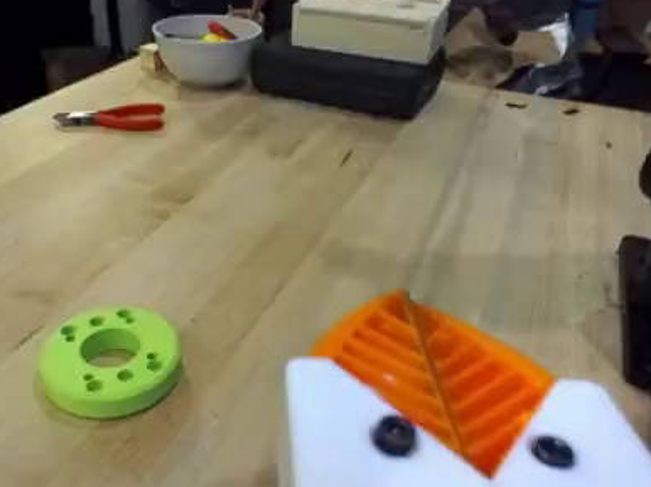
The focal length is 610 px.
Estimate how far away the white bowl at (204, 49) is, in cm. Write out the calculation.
Actual size ≈ 12.4 cm
Edges: (159, 50), (252, 50)
Apparent size = 252 - 159 = 93 px
Distance from the camera = focal length * actual size / apparent size = 610 * 12.4 / 93 = 81.3 cm
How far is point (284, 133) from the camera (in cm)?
74.3
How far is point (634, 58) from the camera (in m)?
1.234
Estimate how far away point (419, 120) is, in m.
0.794
